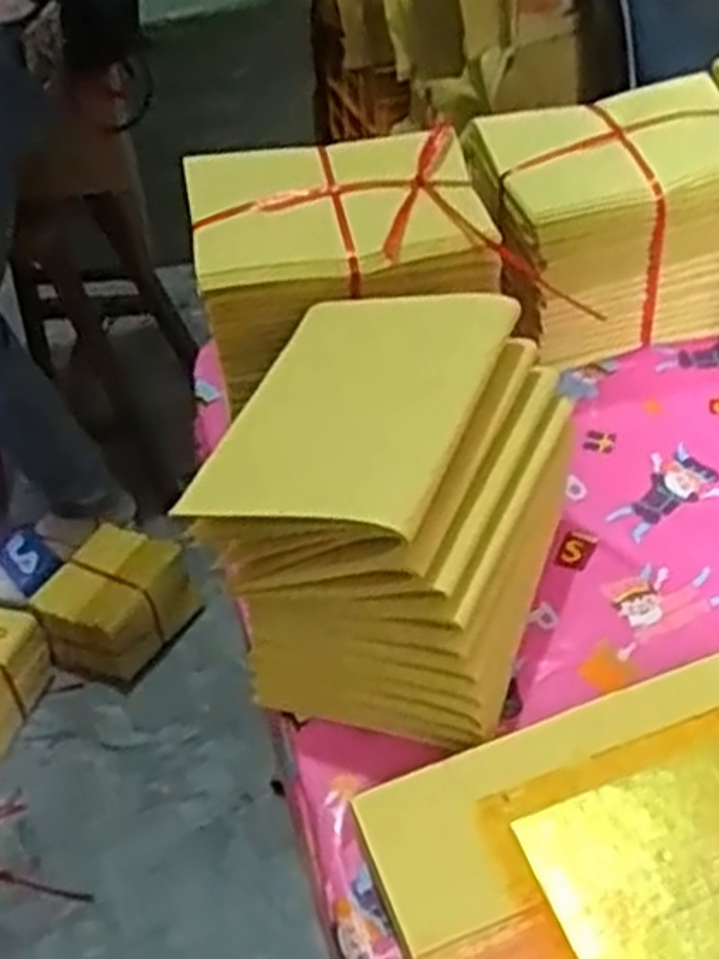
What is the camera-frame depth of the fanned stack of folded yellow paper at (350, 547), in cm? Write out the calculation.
Edges: (420, 295), (423, 743)
Real size across the view ≈ 22.2 cm
Size in pixels = √((423 − 420)² + (743 − 295)²) = 448 px
Focal length ≈ 1070 px
Distance from the camera = focal length × real size / size in pixels = 1070 × 22.2 / 448 = 53.0 cm
